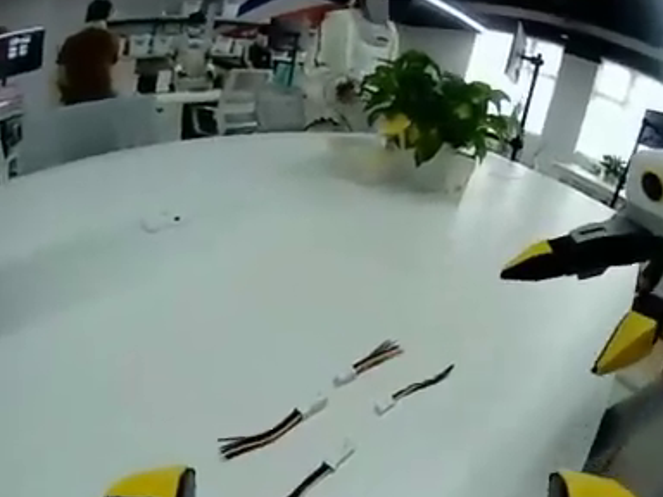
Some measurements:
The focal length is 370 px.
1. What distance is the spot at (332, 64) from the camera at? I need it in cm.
144.4 cm.
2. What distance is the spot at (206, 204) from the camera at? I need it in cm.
59.2 cm.
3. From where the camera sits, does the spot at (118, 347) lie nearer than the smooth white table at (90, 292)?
Yes.
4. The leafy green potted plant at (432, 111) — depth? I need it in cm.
72.3 cm.
